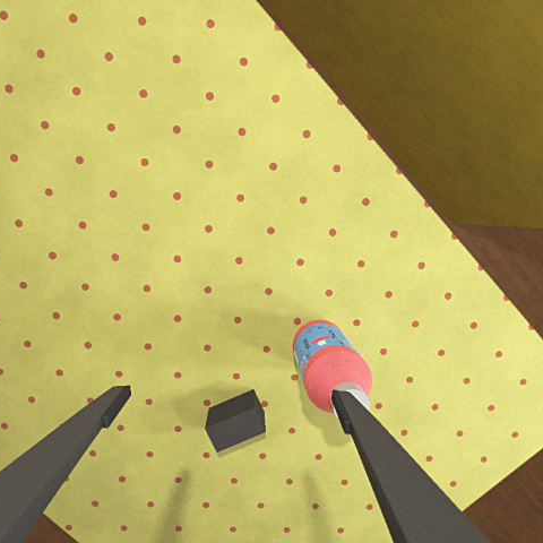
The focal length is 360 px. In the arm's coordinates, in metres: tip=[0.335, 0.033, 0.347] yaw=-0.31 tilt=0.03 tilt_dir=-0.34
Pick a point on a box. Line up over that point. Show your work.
Box: pixel (235, 421)
Going straight down, the gripper lands at: (242, 275)
Error right in the image ≈ -0.004 m
Error up in the image ≈ -0.156 m
Image right, in the arm's axes = (cos(yaw), sin(yaw)) = (cos(-0.31), sin(-0.31)) = (0.952, -0.305)
Image up, in the arm's axes = (-sin(yaw), cos(yaw)) = (0.305, 0.952)
Move = error right × image right + error up × image up = -0.004 × (0.952, -0.305) + (-0.156) × (0.305, 0.952) = (-0.051, -0.147) m
Goal = tip + move = (0.335, 0.033) + (-0.051, -0.147) = (0.284, -0.114) m
Distance to move = √((-0.051)² + (-0.147)²) = 0.156 m
Lined up before moving (within 0.02 m)? 0.156 ≥ 0.02, so no
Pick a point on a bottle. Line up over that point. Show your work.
Bottle: pixel (330, 364)
Going straight down, the gripper lands at: (242, 275)
Error right in the image ≈ 0.082 m
Error up in the image ≈ -0.061 m
Image right, in the arm's axes = (cos(yaw), sin(yaw)) = (cos(-0.31), sin(-0.31)) = (0.952, -0.305)
Image up, in the arm's axes = (-sin(yaw), cos(yaw)) = (0.305, 0.952)
Move = error right × image right + error up × image up = 0.082 × (0.952, -0.305) + (-0.061) × (0.305, 0.952) = (0.059, -0.083) m
Goal = tip + move = (0.335, 0.033) + (0.059, -0.083) = (0.394, -0.050) m
Distance to move = √(0.059² + (-0.083)²) = 0.102 m
Lined up before moving (within 0.02 m)? 0.102 ≥ 0.02, so no
